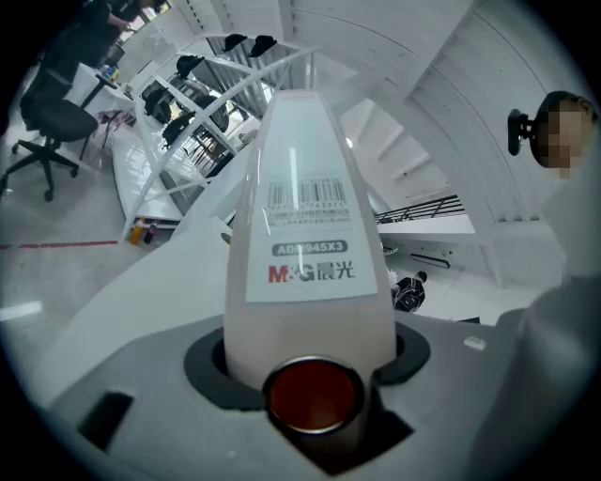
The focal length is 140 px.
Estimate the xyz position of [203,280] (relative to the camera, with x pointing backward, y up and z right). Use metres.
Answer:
(-0.221, -0.078, -0.183)

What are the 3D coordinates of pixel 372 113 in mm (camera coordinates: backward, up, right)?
(-4626, 5430, 2961)

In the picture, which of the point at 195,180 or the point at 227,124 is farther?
the point at 227,124

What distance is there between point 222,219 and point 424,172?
24.210ft

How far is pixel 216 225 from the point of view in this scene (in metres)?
0.412

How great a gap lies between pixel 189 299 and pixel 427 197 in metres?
7.943

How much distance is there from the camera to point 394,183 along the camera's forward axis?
6586 mm

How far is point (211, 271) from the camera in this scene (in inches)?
10.11

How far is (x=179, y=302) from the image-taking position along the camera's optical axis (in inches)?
5.95

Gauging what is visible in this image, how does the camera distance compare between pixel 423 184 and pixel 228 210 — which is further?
pixel 423 184

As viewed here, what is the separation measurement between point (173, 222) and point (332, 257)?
1514 millimetres

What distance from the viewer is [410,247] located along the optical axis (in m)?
3.418

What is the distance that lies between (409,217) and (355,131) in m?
5.231

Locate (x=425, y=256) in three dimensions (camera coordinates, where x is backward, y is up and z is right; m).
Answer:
(-2.748, -0.457, 2.885)

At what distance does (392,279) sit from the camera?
440 mm

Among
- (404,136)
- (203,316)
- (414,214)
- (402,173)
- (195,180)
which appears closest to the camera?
(203,316)

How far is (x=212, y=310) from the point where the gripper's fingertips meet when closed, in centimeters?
18.5

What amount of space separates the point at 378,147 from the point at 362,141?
0.992m

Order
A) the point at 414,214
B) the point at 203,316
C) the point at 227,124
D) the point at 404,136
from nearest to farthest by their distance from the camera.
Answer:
the point at 203,316 < the point at 227,124 < the point at 414,214 < the point at 404,136

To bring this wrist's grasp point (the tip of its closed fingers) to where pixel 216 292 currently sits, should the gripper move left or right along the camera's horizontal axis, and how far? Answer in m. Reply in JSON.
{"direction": "left", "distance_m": 0.168}

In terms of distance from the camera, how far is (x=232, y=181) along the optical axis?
38.57 inches

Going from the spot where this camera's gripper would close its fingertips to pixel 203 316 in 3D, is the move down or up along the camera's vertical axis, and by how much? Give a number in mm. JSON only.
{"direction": "down", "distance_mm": 63}

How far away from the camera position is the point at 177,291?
6.28 inches

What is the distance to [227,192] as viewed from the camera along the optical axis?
98.2 centimetres

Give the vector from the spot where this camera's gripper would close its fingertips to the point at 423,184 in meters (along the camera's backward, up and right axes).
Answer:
(-5.054, 2.507, 5.506)

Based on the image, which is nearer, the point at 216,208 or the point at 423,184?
the point at 216,208

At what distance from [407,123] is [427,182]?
5.943 meters
